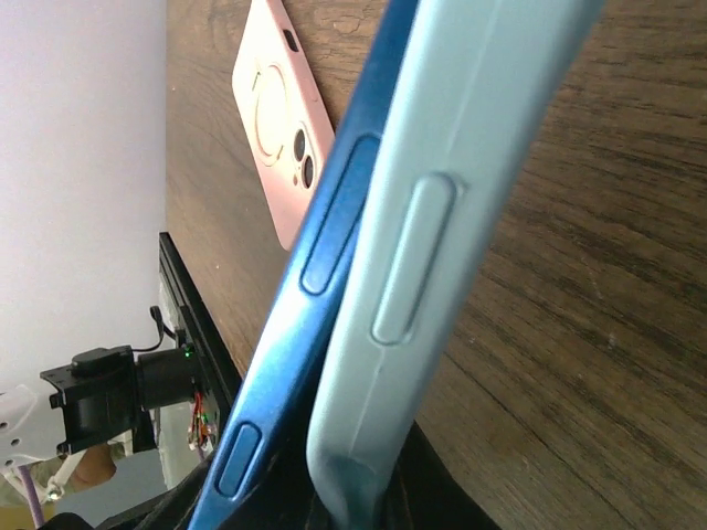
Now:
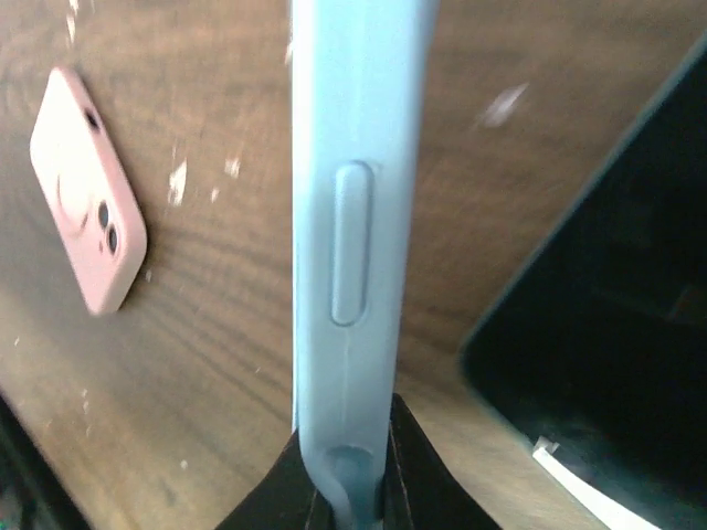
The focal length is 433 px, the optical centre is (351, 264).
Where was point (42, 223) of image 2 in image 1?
[240, 155]
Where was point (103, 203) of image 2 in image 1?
[299, 133]
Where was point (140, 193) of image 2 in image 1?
[338, 122]
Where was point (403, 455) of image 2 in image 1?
on the gripper
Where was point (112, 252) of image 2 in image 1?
[307, 186]
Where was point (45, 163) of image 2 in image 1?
[245, 93]
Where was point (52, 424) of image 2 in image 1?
[244, 346]
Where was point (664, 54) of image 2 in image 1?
out of view
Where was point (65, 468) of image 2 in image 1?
hidden
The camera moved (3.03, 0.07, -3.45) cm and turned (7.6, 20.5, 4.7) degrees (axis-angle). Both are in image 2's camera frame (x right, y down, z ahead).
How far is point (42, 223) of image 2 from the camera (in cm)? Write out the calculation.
Match in image 1: (240, 155)
Lens distortion: small
With the camera's turn undone = (240, 155) rotated by (-7.6, -20.5, -4.7) degrees = (47, 219)
Parallax in x = 47 - 42 = 5 px, too small to triangulate
Depth by eye ≈ 32.7 cm
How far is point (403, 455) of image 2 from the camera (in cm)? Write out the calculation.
Match in image 1: it moves with the camera, so can't triangulate
Depth by eye ≈ 6.4 cm
